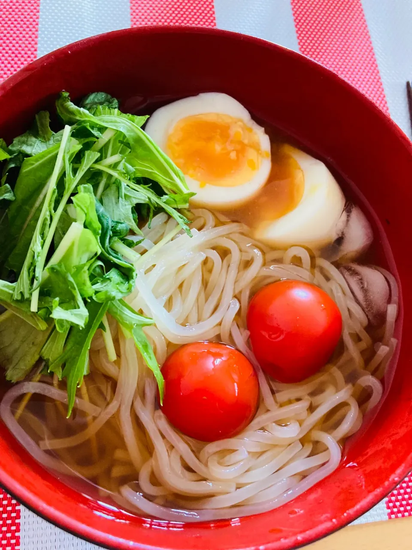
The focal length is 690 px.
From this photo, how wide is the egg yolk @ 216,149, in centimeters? Roughly 2.9 centimeters.
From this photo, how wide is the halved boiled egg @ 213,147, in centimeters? Roughly 4.9 centimeters.
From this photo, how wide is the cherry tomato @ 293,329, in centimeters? Roughly 3.5 centimeters.
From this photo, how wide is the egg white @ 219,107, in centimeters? Roughly 4.7 centimeters.
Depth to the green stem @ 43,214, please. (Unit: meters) Roughly 0.221 meters.
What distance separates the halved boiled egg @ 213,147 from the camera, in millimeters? Roughly 271 millimeters.
